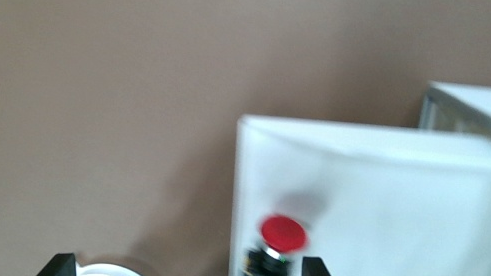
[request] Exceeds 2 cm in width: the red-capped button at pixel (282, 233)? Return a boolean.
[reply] true
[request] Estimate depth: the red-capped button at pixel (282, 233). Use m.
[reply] 0.294 m
